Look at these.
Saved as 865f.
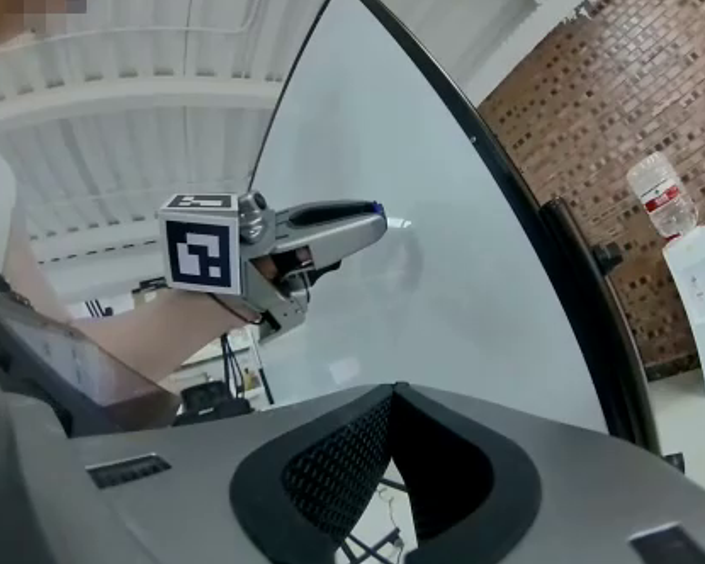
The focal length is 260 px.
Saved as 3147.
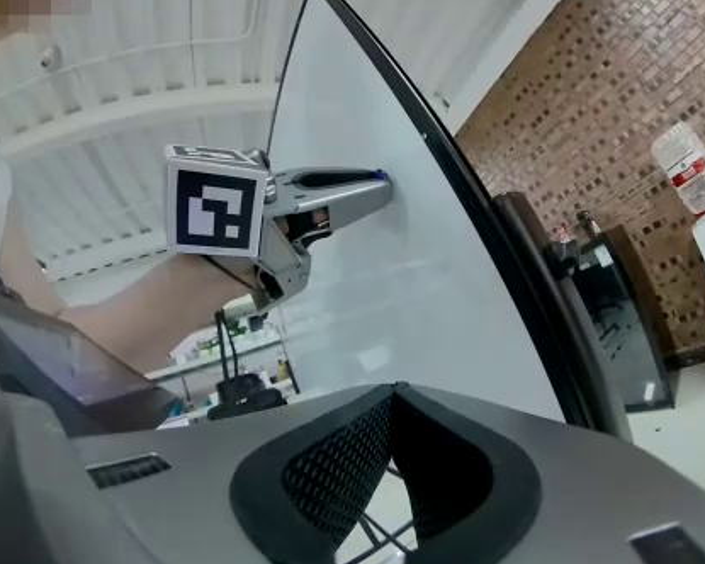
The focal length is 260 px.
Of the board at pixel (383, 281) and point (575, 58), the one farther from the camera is point (575, 58).
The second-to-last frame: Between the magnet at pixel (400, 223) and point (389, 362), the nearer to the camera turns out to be the magnet at pixel (400, 223).
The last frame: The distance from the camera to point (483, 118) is 2120 millimetres.
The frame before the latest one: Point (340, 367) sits 586 millimetres from the camera.
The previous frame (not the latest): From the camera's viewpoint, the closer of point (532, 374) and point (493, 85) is point (532, 374).
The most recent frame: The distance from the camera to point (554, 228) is 1814 millimetres.
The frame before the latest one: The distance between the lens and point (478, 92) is 2030 millimetres.
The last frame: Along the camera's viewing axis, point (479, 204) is 201 millimetres out.
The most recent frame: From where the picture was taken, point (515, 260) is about 182 millimetres away.
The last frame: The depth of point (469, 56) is 1934 millimetres.
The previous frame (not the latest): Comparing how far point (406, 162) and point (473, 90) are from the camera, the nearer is point (406, 162).
